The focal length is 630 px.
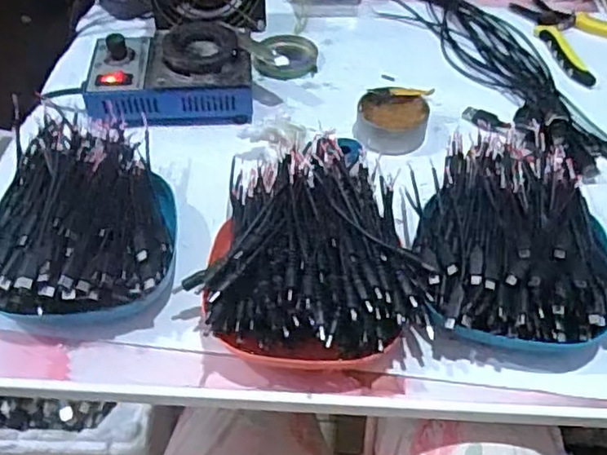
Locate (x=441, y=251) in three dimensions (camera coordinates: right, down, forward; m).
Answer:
(0.094, 0.016, 0.432)

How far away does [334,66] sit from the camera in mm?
658

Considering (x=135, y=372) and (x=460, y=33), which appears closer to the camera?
(x=135, y=372)

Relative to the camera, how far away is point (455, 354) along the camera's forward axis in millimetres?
431

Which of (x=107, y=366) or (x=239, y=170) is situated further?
(x=239, y=170)

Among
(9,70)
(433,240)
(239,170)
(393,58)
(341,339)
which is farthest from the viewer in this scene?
(9,70)

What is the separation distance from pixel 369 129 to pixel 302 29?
0.635 feet

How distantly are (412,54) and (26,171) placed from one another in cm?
40.0

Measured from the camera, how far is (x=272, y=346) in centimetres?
39.9

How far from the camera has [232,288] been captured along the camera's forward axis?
1.323 ft

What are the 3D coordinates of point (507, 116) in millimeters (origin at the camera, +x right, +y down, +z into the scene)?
(190, -104, 591)

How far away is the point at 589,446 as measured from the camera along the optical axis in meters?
0.769

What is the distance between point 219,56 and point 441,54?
0.794 ft

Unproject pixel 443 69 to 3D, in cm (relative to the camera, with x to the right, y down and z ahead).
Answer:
(14.3, -16.1, 64.8)

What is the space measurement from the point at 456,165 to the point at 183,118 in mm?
247

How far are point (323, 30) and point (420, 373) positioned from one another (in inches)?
16.75

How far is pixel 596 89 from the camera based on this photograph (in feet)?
2.048

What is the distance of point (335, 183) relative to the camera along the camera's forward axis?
0.457m

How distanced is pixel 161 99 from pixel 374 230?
0.239 m

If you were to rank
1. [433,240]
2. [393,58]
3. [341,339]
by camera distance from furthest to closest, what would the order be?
[393,58], [433,240], [341,339]

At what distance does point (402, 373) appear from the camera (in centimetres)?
42.0

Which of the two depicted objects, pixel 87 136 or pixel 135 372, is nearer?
pixel 135 372

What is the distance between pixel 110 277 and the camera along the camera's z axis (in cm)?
41.0
